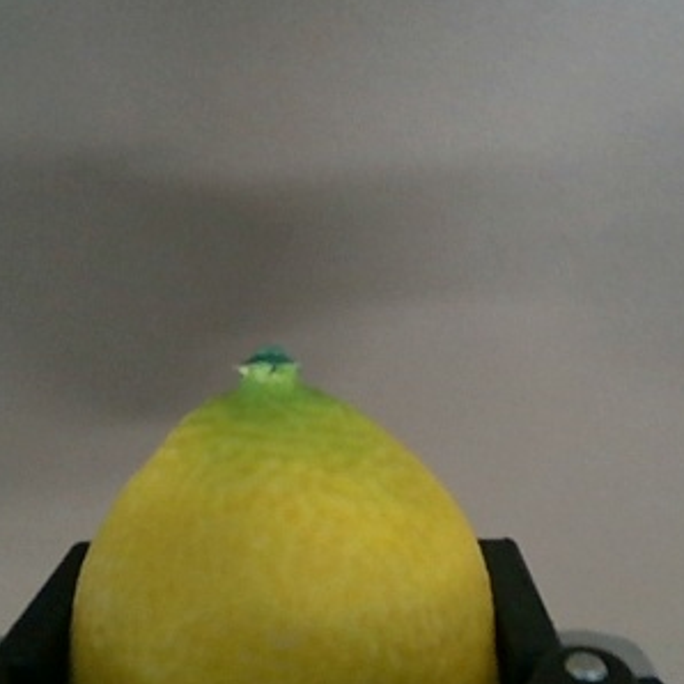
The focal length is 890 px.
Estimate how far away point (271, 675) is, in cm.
10.0
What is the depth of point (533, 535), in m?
0.319
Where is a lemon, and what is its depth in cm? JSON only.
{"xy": [285, 597], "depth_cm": 10.4}
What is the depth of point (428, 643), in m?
0.107
